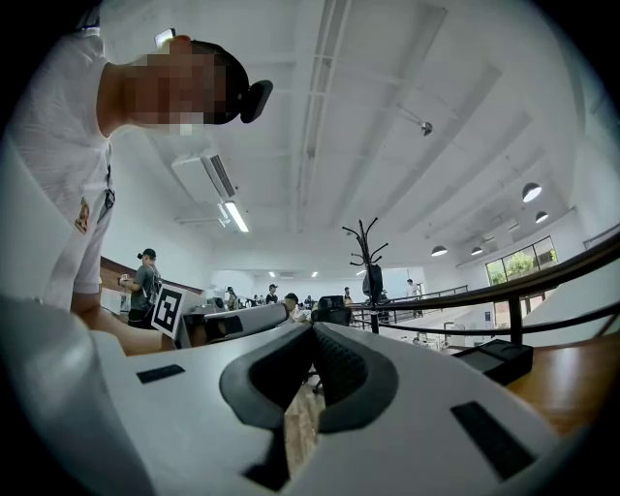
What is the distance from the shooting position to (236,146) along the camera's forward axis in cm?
231.2

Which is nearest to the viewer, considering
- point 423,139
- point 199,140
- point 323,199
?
point 199,140

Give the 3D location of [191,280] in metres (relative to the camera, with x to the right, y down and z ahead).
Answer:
(-3.519, 0.947, 3.596)

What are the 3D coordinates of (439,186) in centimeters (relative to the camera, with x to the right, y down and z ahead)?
(387.5, -186.3, 333.7)

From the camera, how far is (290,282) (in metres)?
5.62

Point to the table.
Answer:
[577,379]

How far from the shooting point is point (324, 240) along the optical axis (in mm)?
5304

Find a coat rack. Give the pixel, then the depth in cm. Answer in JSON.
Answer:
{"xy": [366, 257], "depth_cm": 122.2}

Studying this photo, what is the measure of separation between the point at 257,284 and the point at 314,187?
13.889ft

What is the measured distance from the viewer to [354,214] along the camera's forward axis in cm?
470.8

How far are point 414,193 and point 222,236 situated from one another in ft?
21.72

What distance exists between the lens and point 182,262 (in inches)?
129.09

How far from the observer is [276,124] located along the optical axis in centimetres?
204.5

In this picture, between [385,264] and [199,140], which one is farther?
[385,264]

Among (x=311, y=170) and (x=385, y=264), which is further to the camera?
(x=385, y=264)

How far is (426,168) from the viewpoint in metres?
2.83

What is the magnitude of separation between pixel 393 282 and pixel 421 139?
5355 mm

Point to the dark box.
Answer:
[499,358]

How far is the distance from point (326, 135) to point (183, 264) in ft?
15.47

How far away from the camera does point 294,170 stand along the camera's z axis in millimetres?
2841
